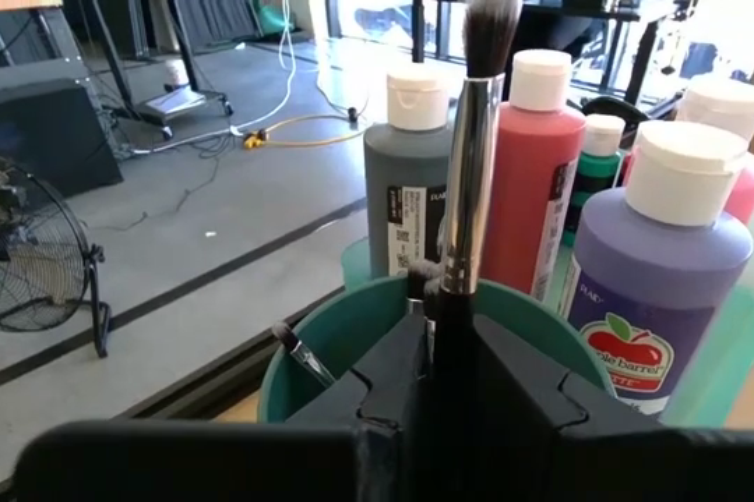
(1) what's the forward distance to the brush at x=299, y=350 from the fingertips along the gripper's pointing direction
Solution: Approximately 0.4in
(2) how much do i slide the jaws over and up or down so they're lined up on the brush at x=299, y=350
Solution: 1.5in to the left; 0.4in down
